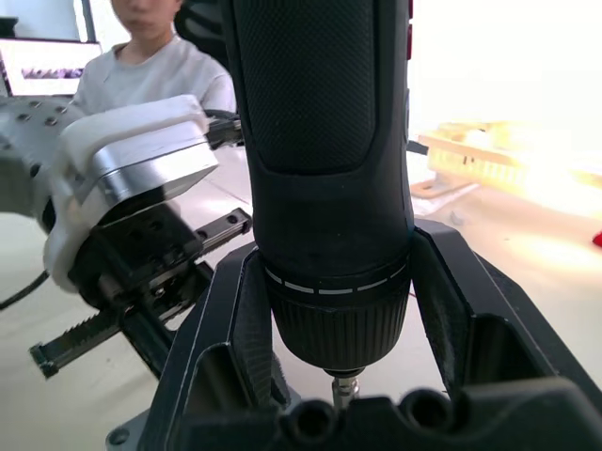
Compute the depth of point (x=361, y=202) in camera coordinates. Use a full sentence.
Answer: Point (x=361, y=202) sits 7.2 cm from the camera.
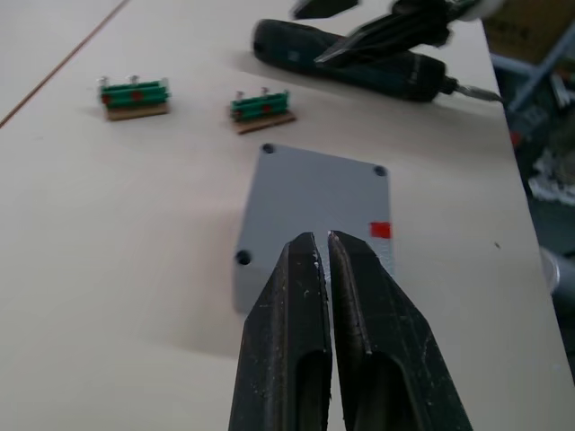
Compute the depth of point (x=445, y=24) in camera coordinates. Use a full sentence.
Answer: Point (x=445, y=24) sits 23.8 cm from the camera.
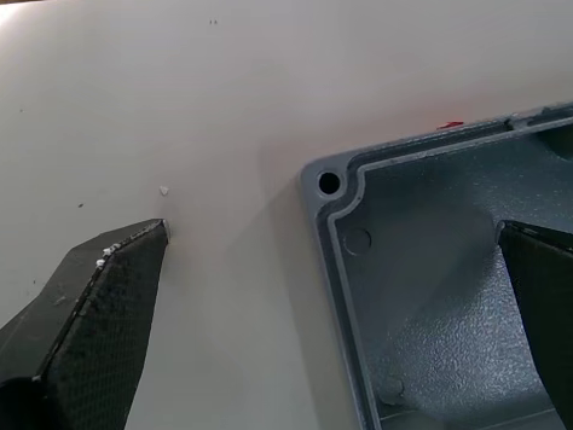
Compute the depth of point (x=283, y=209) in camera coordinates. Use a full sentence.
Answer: Point (x=283, y=209) sits 10.8 cm from the camera.
